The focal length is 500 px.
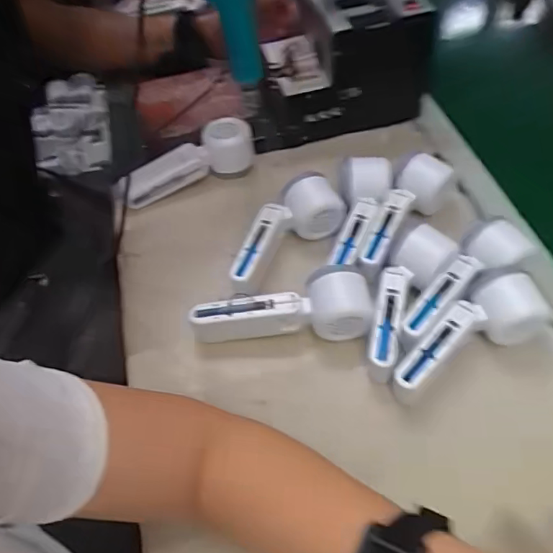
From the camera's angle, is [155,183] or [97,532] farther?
[155,183]

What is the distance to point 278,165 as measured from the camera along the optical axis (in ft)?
2.021

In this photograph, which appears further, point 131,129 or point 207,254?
point 131,129

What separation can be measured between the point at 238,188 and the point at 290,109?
0.371 feet

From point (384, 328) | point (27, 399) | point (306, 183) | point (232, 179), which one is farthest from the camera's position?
point (232, 179)

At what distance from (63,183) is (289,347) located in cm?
51.5

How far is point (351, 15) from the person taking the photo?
1.905ft

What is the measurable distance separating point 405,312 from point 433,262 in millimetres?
61

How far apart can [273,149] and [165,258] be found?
0.686 ft

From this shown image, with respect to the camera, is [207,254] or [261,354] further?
[207,254]

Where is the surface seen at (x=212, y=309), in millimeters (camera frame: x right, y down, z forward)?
(-59, 31, 460)

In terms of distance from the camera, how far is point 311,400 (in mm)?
448

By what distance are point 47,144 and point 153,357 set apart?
74.9 cm

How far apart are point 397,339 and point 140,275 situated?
275mm

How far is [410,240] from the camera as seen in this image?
1.603 ft

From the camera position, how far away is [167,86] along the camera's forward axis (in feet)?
2.173

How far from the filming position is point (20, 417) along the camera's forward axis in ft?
0.905

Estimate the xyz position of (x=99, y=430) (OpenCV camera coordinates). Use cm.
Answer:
(-10.2, 8.9, 29.0)

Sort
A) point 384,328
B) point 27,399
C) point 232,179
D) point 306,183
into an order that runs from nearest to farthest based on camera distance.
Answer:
point 27,399 → point 384,328 → point 306,183 → point 232,179

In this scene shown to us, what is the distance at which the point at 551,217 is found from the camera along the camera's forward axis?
1044 mm

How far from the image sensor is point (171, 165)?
23.04 inches

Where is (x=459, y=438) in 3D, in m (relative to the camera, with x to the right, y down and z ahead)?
(0.157, 0.139, 0.431)

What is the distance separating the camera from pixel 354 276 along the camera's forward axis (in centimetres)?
46.4
